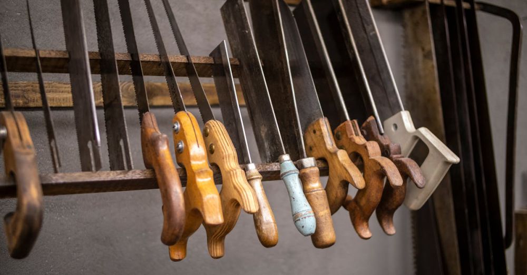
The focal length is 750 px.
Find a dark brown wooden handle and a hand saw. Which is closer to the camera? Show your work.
Dark brown wooden handle: at (164, 178), depth ≈ 101.1 cm
Hand saw: at (241, 143), depth ≈ 117.3 cm
Comparison: 101.1 < 117.3
Answer: dark brown wooden handle
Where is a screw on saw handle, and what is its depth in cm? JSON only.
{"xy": [195, 181], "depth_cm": 102.6}
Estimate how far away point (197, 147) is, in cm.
105.4
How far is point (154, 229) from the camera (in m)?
1.552
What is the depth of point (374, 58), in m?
1.383
